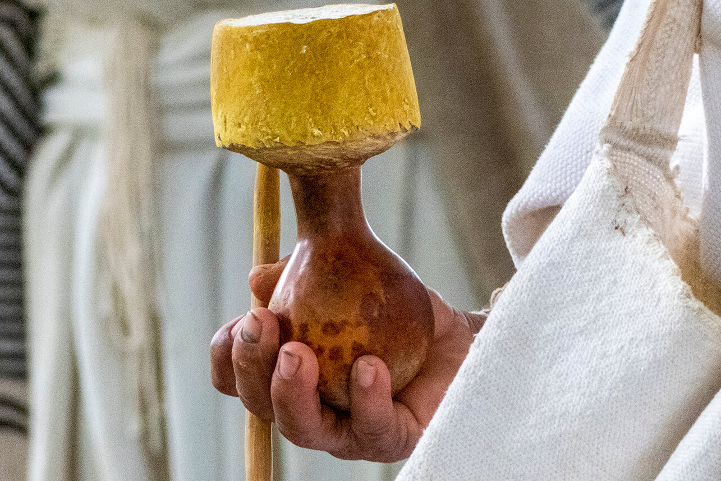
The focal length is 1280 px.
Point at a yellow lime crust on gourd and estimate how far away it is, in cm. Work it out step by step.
Pixel: (311, 77)
Endpoints: (211, 85), (411, 70)
Apparent span = sqrt((411 - 211)^2 + (85 - 70)^2) = 201 px
Actual span: about 8.0 cm
Depth = focal length * actual span / apparent span = 1280 * 8.0 / 201 = 50.9 cm
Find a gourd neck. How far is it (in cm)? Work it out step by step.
Pixel: (329, 204)
Endpoints: (293, 197), (363, 210)
Apparent span = sqrt((363 - 293)^2 + (210 - 197)^2) = 71 px
Actual span: about 3.1 cm
Depth = focal length * actual span / apparent span = 1280 * 3.1 / 71 = 55.9 cm
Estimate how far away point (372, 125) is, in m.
0.512
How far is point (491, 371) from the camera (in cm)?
49.5
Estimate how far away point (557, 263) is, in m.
0.499
